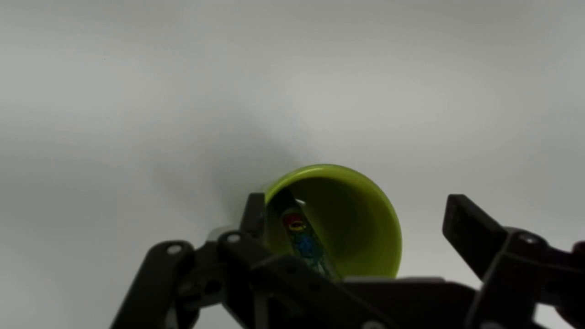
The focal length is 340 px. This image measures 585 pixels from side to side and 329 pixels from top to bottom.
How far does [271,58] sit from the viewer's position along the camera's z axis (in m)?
0.280

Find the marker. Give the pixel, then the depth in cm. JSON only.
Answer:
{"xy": [307, 244], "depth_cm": 19.8}

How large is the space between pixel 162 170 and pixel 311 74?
144mm

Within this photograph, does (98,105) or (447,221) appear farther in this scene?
(98,105)

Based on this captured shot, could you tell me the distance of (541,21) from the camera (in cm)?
32.4

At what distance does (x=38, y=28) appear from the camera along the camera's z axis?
0.253 meters

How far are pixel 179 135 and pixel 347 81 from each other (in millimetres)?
146

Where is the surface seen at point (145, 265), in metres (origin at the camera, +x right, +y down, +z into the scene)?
(-0.044, 0.030, 0.100)

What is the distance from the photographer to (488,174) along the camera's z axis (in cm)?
30.3

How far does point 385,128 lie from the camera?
29.2 cm

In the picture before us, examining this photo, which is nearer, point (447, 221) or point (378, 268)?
point (447, 221)

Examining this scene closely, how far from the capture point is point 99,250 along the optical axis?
0.809ft

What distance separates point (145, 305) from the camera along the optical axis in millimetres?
85

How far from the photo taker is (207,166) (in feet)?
0.867

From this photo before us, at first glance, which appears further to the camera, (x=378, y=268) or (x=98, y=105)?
(x=98, y=105)

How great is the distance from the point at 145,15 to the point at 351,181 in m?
0.212

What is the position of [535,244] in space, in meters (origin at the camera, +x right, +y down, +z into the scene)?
(0.081, 0.026, 0.112)
